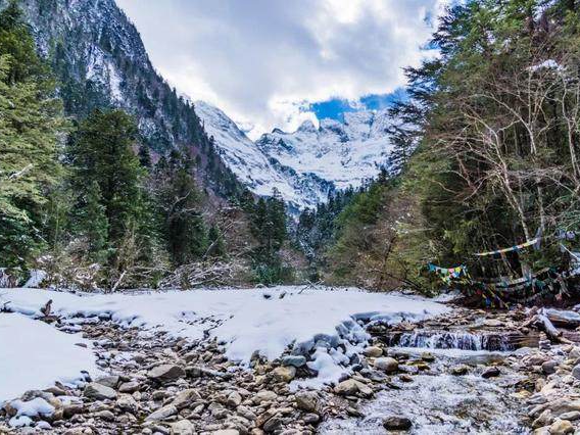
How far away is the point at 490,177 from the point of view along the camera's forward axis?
1149cm

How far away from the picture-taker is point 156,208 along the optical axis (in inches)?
1145

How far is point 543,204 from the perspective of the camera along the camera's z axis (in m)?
11.9

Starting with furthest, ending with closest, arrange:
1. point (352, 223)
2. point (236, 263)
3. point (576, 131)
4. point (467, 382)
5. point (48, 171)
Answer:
point (352, 223) > point (236, 263) > point (48, 171) > point (576, 131) > point (467, 382)

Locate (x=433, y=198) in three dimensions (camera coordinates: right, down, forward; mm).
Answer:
(5251, -690, 14407)

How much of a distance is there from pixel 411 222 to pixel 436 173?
10.8 feet

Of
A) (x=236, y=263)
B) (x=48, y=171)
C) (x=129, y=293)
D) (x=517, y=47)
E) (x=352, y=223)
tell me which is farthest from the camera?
(x=352, y=223)

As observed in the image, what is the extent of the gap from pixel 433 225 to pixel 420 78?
12973 mm

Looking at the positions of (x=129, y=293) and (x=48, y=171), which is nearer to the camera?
(x=129, y=293)

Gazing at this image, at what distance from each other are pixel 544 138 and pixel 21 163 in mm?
17486

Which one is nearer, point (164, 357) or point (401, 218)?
point (164, 357)

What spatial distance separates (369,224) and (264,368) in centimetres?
2290

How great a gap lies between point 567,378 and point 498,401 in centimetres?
103

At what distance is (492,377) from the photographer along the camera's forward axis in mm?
5712

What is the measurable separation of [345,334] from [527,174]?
673 cm

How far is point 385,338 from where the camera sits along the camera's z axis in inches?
310

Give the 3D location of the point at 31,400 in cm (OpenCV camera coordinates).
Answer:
(-248, 176, 371)

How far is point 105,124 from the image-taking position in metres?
22.9

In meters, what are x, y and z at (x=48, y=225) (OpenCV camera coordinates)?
(-11.20, 0.36, 17.93)

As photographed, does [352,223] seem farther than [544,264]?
Yes

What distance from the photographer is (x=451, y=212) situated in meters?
14.0

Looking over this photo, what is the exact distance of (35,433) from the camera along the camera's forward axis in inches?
131

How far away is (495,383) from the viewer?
5.43 m
